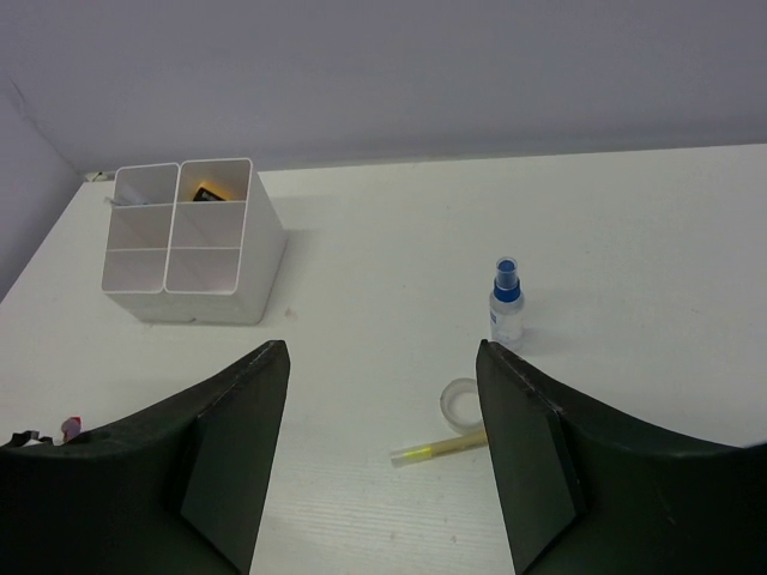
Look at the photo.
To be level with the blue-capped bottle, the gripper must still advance 7.1 inches.
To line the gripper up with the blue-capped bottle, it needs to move 4.4 inches to the right.
